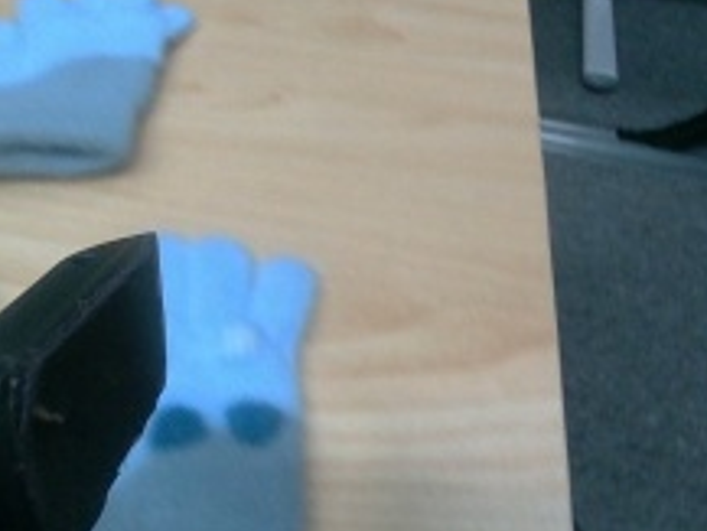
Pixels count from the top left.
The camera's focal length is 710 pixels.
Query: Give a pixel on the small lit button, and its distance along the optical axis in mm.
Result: not in this picture
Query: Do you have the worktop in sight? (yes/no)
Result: yes
